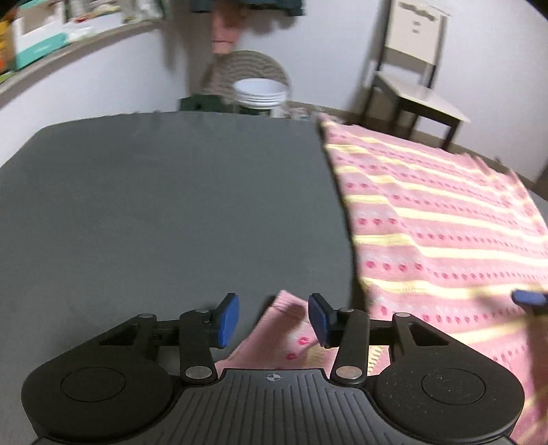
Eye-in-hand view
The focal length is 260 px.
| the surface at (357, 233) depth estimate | 23.1 cm |
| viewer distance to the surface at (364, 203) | 25.0 cm |
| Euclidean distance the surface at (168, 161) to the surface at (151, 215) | 8.7 cm |
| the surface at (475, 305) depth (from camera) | 19.7 cm |
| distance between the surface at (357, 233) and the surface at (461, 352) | 17.7 cm |
